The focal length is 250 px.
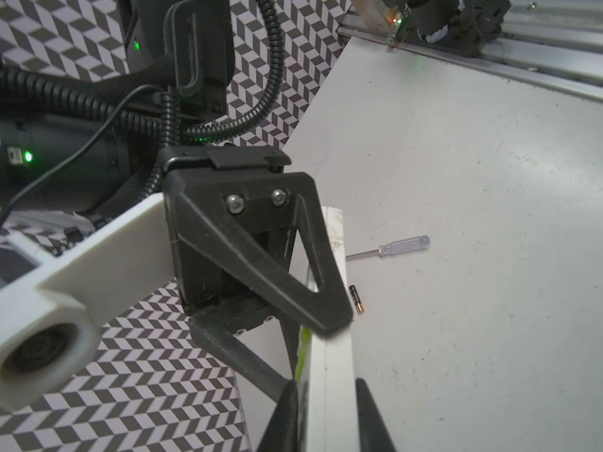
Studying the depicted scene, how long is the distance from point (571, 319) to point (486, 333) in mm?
72

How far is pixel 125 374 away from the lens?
0.473 m

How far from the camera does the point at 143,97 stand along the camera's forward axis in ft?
0.509

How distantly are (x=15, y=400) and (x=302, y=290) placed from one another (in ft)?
0.345

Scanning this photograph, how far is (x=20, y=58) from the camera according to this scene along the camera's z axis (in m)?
0.500

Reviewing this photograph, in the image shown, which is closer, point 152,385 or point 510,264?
point 510,264

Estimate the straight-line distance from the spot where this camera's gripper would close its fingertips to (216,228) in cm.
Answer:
6.6

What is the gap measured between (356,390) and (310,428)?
17 mm

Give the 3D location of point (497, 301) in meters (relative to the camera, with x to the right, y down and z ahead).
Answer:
(0.217, 0.078, 0.264)

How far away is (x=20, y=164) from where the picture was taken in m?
0.138

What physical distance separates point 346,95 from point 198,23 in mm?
450

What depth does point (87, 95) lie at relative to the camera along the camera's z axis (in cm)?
14.7

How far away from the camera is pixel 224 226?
96mm

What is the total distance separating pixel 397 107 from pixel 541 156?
229 mm

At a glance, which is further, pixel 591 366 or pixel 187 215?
pixel 591 366

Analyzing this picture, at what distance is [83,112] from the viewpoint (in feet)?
0.483

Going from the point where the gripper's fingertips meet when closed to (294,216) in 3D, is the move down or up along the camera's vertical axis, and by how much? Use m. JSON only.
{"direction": "up", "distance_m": 0.061}

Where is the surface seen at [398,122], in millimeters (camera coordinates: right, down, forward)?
(167, -162, 432)

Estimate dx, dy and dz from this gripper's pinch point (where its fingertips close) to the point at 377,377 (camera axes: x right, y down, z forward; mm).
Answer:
(101, 138, 242)

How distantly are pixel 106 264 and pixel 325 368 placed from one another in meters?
0.101

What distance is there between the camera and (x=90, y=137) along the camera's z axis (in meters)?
0.150

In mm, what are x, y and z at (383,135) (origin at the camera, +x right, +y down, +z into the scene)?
(146, -147, 448)

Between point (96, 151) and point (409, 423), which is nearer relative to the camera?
point (96, 151)

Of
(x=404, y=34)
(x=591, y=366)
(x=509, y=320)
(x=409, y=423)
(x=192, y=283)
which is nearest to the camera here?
(x=192, y=283)

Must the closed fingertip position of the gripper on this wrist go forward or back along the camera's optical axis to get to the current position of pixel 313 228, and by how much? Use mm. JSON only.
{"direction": "forward", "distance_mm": 21}

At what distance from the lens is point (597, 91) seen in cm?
25.9

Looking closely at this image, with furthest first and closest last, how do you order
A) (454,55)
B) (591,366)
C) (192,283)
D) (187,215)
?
(454,55) > (591,366) > (192,283) > (187,215)
